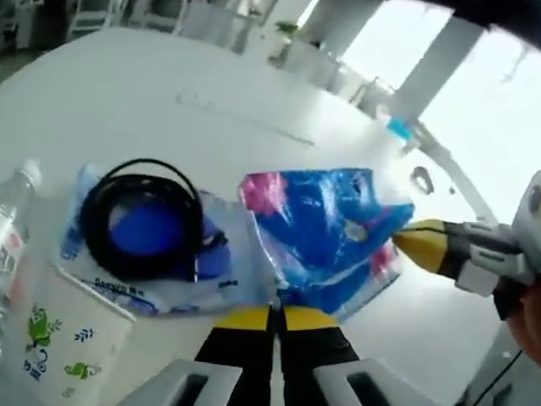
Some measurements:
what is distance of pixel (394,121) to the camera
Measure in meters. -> 1.547 m
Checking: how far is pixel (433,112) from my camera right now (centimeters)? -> 206.5 cm
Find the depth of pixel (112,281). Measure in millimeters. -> 144 mm
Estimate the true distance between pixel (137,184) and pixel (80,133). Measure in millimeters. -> 144 mm
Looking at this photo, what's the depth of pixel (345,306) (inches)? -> 5.8 in
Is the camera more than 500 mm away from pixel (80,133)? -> no
